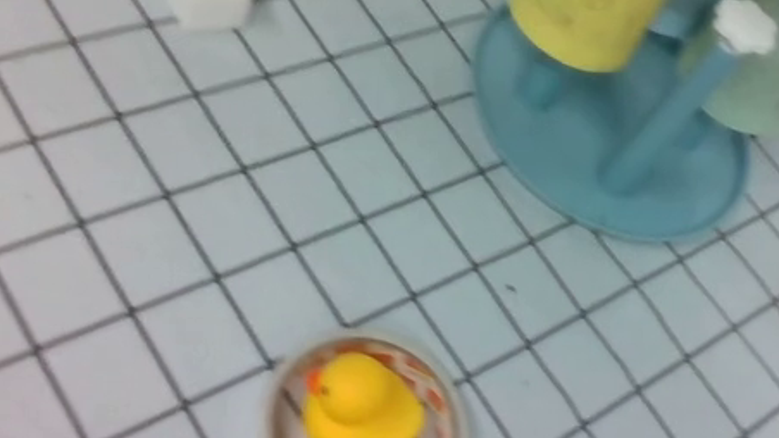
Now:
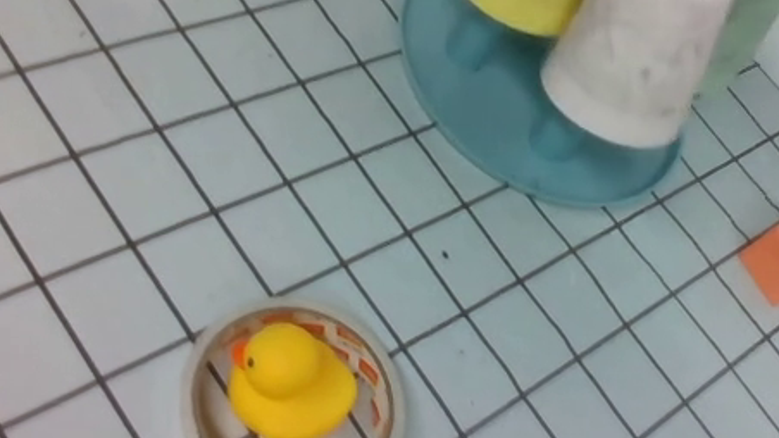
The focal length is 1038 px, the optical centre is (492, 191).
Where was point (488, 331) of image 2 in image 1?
[551, 363]
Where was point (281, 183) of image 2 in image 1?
[356, 220]
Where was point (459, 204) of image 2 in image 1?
[526, 239]
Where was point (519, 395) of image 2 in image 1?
[580, 425]
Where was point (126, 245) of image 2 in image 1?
[212, 278]
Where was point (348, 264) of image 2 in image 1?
[418, 297]
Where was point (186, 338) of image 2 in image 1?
[265, 366]
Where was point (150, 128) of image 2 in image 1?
[237, 169]
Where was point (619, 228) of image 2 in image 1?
[682, 262]
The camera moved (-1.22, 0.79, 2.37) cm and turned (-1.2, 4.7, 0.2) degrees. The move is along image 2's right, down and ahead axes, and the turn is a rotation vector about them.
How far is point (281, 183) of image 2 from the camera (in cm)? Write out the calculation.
Match in image 1: (356, 220)
Lens distortion: small
Without the rotation = (356, 220) rotated by (1.2, -4.7, -0.2) degrees = (268, 199)
Disparity in y = 199 - 183 = 16 px
Pixels from centre = 199 - 191 = 8 px
Depth = (focal length * move down - pixels from centre * move ahead) / disparity = (1038 * 0.79 - 8 * 2.37) / 16 = (820.02 - 18.96) / 16 = 801.06 / 16 = 50.1 cm
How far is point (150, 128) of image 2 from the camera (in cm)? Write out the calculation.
Match in image 1: (237, 169)
Lens distortion: small
Without the rotation = (237, 169) rotated by (1.2, -4.7, -0.2) degrees = (144, 147)
Disparity in y = 147 - 128 = 19 px
Pixels from centre = 147 - 191 = -44 px
Depth = (focal length * move down - pixels from centre * move ahead) / disparity = (1038 * 0.79 - (-44) * 2.37) / 19 = (820.02 - (-104.28)) / 19 = 924.3 / 19 = 48.6 cm
